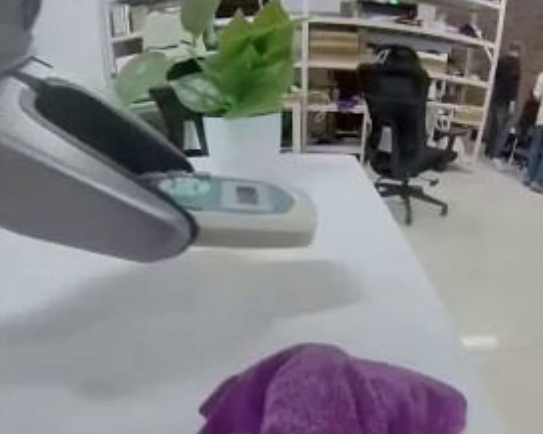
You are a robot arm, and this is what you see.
- From where this photo was taken, how far away is the surface at (323, 66)? Reply in plain English.
- Close to 110.5 in.
- Need depth of the surface at (542, 233) from the camera. Reply in plain English.
- That's 68.8 in.
- Quick one: the surface at (74, 351) or the surface at (72, 233), which is farther out from the camera? Reply in plain English.
- The surface at (74, 351) lies farther out.
- In terms of distance to the camera, which is greater: the surface at (152, 415) or the surface at (452, 307)? Reply in plain English.
- Farther: the surface at (452, 307)
- How far into the scene is the surface at (341, 405), counting from the camera? Reply in plain English.
- The depth is 3.3 in.
- Next, the distance between the surface at (152, 415) and the surface at (323, 66). Reply in plain English.
- 123.8 in or so.
- How far is it from the surface at (74, 351) over to the surface at (72, 233)? Reply in plain English.
- 3.8 in
